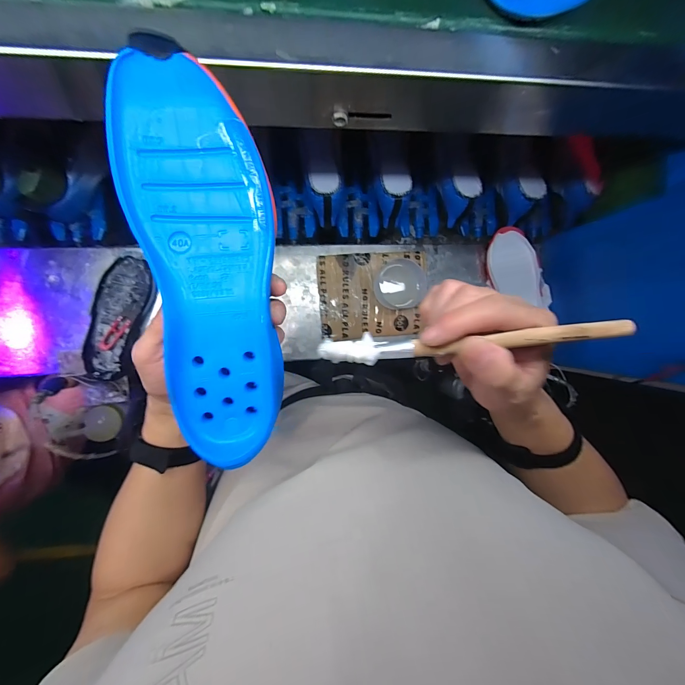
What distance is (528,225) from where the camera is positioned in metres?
0.757

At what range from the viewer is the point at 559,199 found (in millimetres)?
742

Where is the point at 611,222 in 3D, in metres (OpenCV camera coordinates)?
(0.526, -0.235, 0.604)

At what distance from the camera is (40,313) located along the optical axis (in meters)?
0.616

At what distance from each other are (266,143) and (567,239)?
0.679 meters

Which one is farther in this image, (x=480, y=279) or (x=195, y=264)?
(x=480, y=279)

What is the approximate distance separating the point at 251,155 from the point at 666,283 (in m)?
0.668

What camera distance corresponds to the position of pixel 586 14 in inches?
11.77

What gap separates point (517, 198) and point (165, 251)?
27.94 inches

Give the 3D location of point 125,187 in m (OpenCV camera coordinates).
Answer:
(-0.146, -0.104, 0.208)

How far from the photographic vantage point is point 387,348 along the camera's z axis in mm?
196

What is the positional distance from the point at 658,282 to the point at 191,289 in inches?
28.09

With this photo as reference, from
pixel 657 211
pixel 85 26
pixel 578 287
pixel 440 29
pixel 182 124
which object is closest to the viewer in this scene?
pixel 182 124

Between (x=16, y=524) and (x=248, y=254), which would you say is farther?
(x=16, y=524)

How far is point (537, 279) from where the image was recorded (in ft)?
2.234

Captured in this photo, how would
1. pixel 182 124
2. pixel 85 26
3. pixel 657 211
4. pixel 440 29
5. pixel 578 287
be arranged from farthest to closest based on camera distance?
pixel 578 287 > pixel 657 211 > pixel 440 29 > pixel 85 26 > pixel 182 124

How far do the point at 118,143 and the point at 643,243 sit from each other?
0.765 metres

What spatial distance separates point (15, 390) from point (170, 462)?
767mm

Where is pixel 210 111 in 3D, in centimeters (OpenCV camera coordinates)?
(-9.1, -15.9, 21.3)

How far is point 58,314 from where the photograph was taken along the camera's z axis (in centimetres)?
60.3

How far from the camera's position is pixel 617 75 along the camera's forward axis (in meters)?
0.301

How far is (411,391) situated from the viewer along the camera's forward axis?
481 millimetres

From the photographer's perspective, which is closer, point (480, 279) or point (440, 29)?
point (440, 29)
